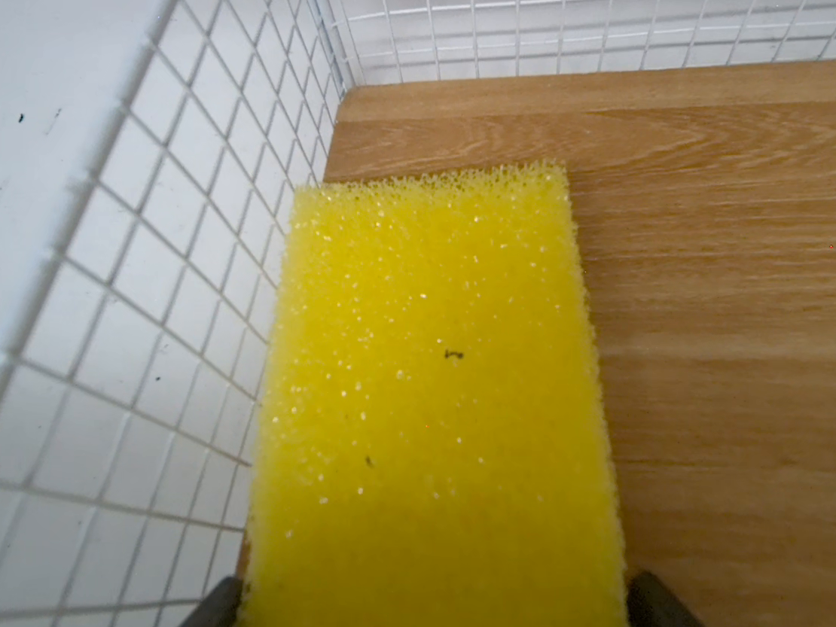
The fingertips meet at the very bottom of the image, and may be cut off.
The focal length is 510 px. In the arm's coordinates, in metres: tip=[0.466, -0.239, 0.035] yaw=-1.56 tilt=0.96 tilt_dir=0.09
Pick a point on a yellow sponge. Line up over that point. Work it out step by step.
Yellow sponge: at (433, 415)
Going straight down, the gripper lands at: (428, 600)
Gap right in the picture: about 0.003 m
Gap up in the picture: about 0.029 m
Picture right, in the arm's axes = (cos(yaw), sin(yaw)) = (cos(-1.56), sin(-1.56)) = (0.011, -1.000)
Picture up, in the arm's axes = (-sin(yaw), cos(yaw)) = (1.000, 0.011)
Move = gap right * picture right + gap up * picture up = 0.003 * (0.011, -1.000) + 0.029 * (1.000, 0.011) = (0.029, -0.003) m
New position = tip + move = (0.466, -0.239) + (0.029, -0.003) = (0.495, -0.242) m
Length of the move = sqrt(0.029^2 + (-0.003)^2) = 0.029 m
Lined up to begin with (within 0.02 m)? 0.029 >= 0.02, so no
